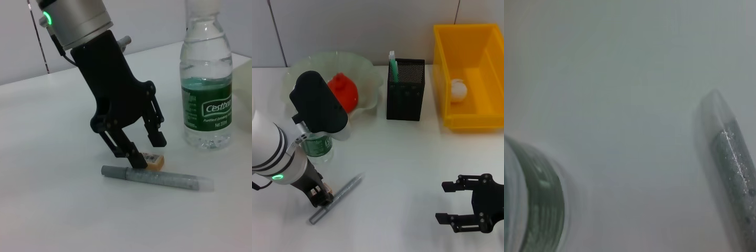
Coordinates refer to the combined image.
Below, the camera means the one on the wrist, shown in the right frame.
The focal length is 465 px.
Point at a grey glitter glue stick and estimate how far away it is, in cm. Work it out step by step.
Location: (742, 187)
Edge pixels: (722, 181), (754, 168)
Size in the image = sqrt((754 - 722)^2 + (181 - 168)^2) = 35 px
Real size ≈ 1.5 cm
Distance = focal length * real size / size in the image = 465 * 1.5 / 35 = 19.9 cm
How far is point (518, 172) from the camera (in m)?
0.139
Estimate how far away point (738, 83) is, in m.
0.220
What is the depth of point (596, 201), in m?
0.213
